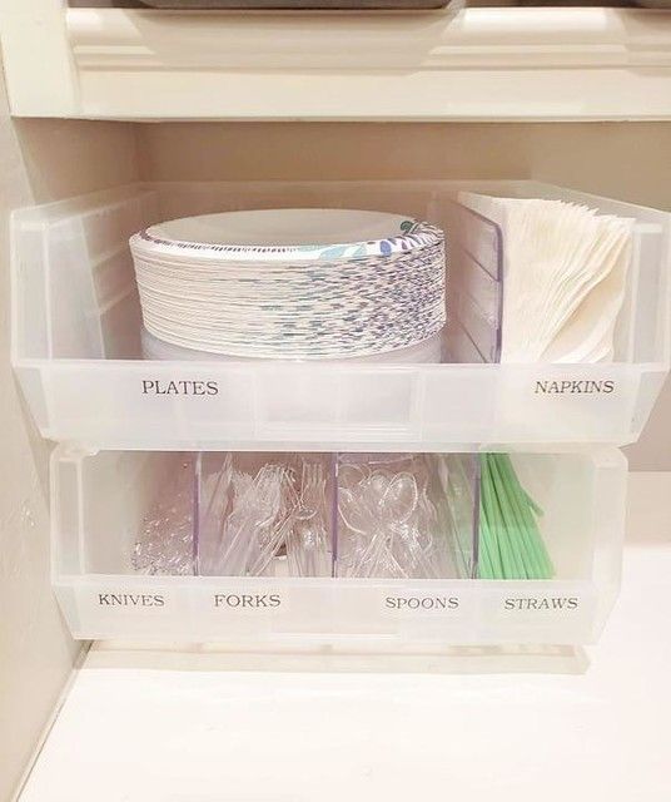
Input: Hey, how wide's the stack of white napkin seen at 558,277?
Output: Approximately 9.0 cm
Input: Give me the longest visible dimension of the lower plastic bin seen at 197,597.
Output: Approximately 40.4 cm
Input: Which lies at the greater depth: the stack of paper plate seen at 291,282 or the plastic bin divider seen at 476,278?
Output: The plastic bin divider
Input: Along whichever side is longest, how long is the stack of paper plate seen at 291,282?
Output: Approximately 20.6 cm
